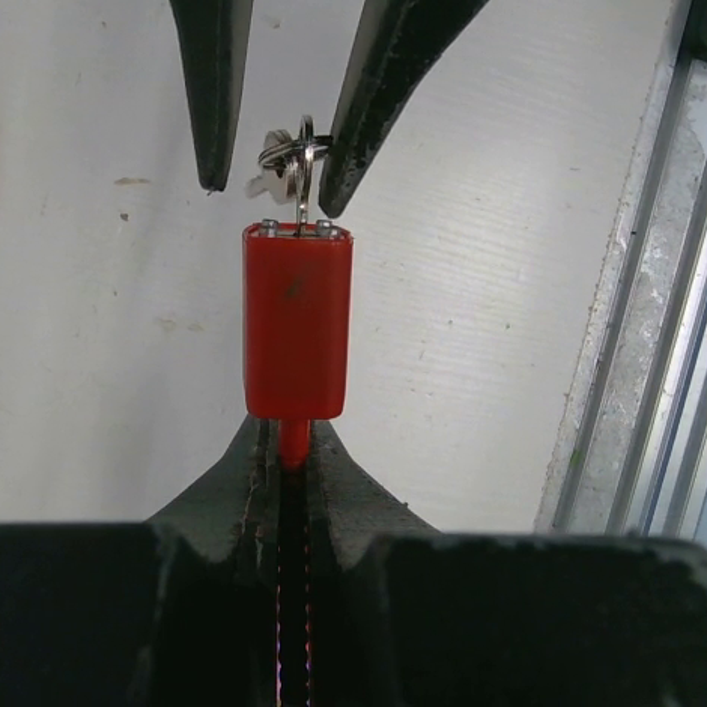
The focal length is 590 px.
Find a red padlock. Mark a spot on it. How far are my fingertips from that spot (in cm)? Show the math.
Where the fingertips would meet: pixel (294, 423), depth ≈ 14.9 cm
Red padlock: pixel (295, 274), depth ≈ 9.3 cm
Ahead = object depth − fingertip depth = 9.3 − 14.9 = -5.6 cm
Right of the fingertips ≈ 0.0 cm
Down from the fingertips ≈ -3.0 cm
Distance = √(ahead² + right² + down²) = √((-5.6)² + 0.0² + (-3.0)²) = 6.4 cm
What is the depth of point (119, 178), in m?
0.270
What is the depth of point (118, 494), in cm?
28.1
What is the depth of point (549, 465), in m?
0.300
